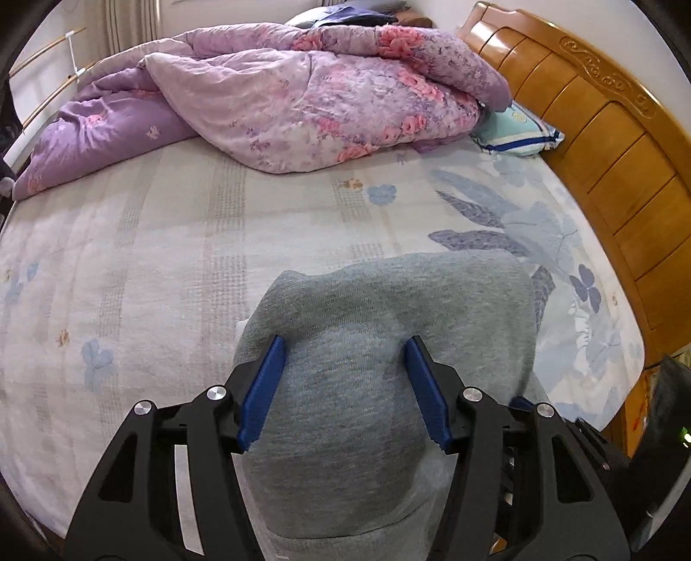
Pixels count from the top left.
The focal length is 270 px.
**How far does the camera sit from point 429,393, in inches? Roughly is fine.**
Estimated at 3 in.

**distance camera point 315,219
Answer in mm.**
It's 441 mm away.

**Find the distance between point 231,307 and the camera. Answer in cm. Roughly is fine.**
34 cm.

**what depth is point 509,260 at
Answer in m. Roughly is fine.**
It's 0.16 m away.

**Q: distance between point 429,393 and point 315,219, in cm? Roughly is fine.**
Somewhere around 39 cm.

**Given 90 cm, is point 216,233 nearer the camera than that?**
yes

